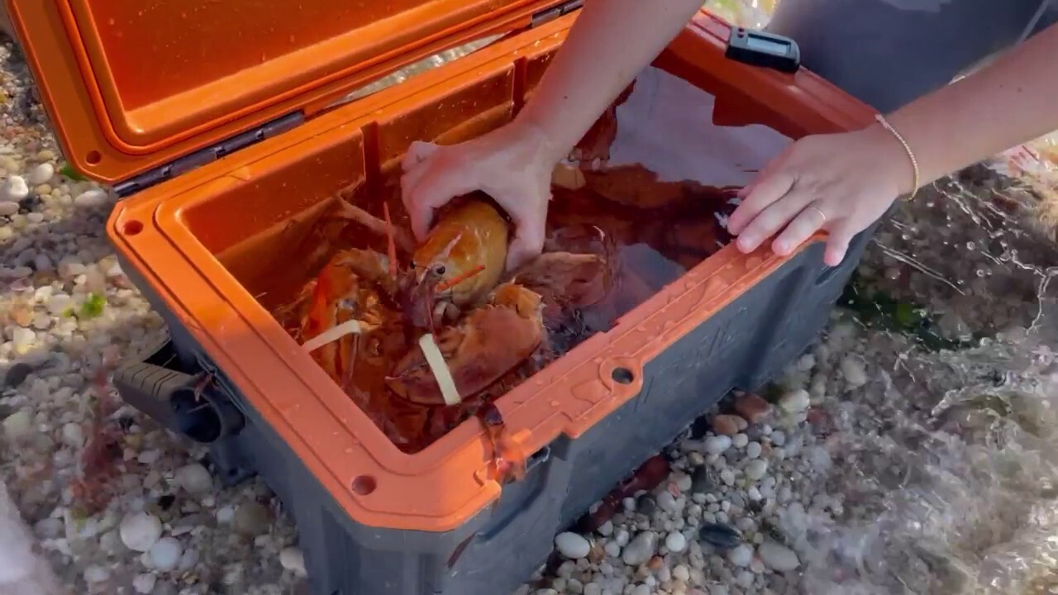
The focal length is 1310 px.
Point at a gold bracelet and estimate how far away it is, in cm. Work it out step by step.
Pixel: (906, 149)
Endpoints: (879, 113), (917, 192)
Apparent size = √((917 - 879)² + (192 - 113)²) = 88 px
True size ≈ 6.1 cm
Distance = focal length · true size / apparent size = 1310 · 6.1 / 88 = 90.8 cm
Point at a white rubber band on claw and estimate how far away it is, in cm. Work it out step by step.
Pixel: (439, 369)
Endpoints: (423, 335), (456, 403)
Apparent size = √((456 - 423)² + (403 - 335)²) = 76 px
True size ≈ 4.8 cm
Distance = focal length · true size / apparent size = 1310 · 4.8 / 76 = 82.7 cm
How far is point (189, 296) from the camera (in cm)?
79.6
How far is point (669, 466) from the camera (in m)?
0.992
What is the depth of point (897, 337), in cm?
111.1
